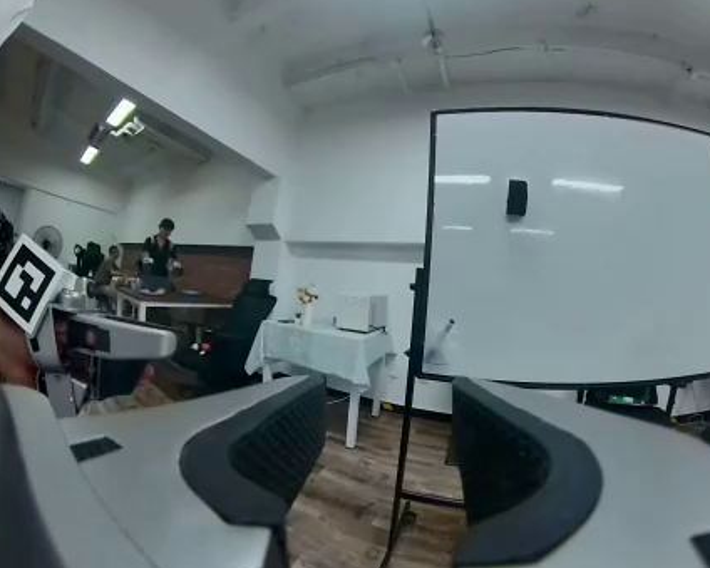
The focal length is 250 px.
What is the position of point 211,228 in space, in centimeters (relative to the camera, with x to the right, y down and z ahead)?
(-202.4, -73.0, 332.5)

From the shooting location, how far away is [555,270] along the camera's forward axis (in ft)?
1.946

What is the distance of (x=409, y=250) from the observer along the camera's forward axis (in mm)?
2153

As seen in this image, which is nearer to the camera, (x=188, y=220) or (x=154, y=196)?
(x=188, y=220)

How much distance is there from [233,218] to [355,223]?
6.013 ft

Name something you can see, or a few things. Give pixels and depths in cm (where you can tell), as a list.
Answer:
- white whiteboard [580,245]: 56.2 cm
- small dark eraser [516,198]: 61.6 cm
- black wheeled stand [396,531]

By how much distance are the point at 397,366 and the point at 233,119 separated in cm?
262.9

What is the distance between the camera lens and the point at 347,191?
235.2cm

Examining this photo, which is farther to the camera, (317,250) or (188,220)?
(188,220)

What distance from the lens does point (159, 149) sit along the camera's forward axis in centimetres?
388.5

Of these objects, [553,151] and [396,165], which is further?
[396,165]

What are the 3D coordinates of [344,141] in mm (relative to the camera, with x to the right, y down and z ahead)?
(-142, -1479, 2407)

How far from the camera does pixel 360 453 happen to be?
5.176 feet

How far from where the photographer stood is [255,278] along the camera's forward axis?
236.0 centimetres

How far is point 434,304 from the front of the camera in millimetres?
729

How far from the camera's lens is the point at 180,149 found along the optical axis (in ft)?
11.099

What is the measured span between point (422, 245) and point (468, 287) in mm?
1435

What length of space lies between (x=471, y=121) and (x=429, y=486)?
70.82 inches
